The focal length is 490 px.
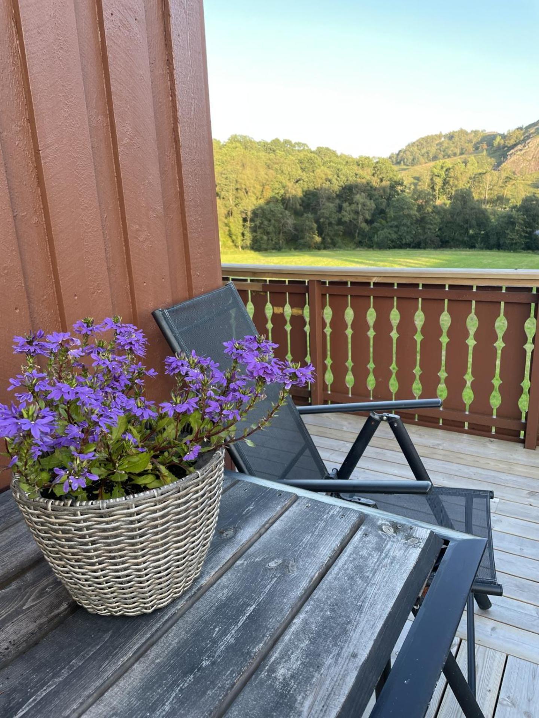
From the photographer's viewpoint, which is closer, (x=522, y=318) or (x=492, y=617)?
(x=492, y=617)

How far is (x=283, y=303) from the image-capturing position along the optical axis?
3.36 meters

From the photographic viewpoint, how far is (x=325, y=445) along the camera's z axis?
2.93 m

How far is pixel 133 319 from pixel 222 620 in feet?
3.26

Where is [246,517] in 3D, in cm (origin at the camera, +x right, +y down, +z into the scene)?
(-5, 32, 101)

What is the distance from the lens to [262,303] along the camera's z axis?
3439 millimetres

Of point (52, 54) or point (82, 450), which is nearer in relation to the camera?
point (82, 450)

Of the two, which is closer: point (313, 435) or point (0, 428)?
point (0, 428)

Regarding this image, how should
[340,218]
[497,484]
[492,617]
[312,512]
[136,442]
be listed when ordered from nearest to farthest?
[136,442]
[312,512]
[492,617]
[497,484]
[340,218]

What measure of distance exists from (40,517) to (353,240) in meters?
5.06

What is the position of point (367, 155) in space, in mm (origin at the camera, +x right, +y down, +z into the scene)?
(1125, -2351, 5707)

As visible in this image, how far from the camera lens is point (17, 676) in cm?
65

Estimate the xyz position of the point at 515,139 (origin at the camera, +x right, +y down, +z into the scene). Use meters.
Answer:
(2.54, -2.27, 5.10)

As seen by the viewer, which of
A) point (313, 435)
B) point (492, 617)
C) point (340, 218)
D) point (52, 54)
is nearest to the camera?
point (52, 54)

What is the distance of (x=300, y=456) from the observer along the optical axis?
181 cm

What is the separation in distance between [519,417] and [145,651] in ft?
8.81

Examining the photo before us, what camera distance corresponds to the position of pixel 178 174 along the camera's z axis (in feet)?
5.39

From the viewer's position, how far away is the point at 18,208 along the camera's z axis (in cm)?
118

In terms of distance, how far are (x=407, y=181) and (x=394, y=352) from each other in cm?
296

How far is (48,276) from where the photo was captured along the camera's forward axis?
50.0 inches

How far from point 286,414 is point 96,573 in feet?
3.97

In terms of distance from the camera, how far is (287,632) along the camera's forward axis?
712 mm

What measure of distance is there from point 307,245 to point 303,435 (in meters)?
4.00
